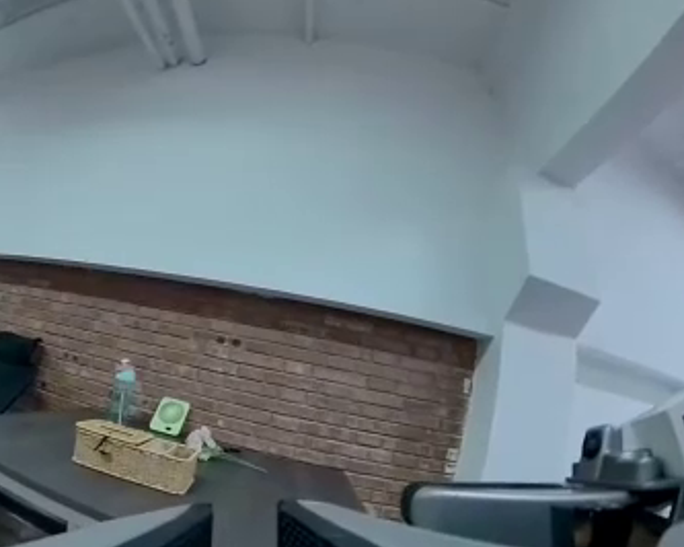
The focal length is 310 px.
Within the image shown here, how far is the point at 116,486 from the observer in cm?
44.7

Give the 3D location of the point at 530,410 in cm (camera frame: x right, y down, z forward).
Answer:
(82.8, 52.2, 119.7)

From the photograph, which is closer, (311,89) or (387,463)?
(387,463)

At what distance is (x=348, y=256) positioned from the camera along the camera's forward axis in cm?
135.4

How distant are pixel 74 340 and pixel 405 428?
5.461 ft

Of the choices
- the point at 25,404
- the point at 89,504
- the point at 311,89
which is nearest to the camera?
the point at 89,504

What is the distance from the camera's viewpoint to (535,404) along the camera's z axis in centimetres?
121.0

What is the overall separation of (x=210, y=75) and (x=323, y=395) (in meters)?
1.896

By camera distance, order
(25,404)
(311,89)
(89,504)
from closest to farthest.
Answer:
1. (89,504)
2. (25,404)
3. (311,89)

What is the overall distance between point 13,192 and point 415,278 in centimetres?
231.1

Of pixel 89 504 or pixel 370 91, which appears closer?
pixel 89 504

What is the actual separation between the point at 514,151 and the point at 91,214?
7.436ft

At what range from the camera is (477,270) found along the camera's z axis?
1.437 m

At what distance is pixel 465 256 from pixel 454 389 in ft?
1.962

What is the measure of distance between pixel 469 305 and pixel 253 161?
1172 millimetres

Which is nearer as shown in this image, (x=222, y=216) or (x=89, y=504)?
(x=89, y=504)

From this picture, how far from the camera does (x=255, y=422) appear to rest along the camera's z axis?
116.6 centimetres

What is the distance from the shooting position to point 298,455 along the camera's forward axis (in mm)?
1146

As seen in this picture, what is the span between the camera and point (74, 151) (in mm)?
1386

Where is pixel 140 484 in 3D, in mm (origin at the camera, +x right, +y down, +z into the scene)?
(-449, 477, 498)

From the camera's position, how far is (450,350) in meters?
1.426

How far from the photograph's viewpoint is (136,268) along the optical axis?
3.926 feet

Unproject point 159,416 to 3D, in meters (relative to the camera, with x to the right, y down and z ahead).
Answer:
(-0.753, 0.583, 1.042)
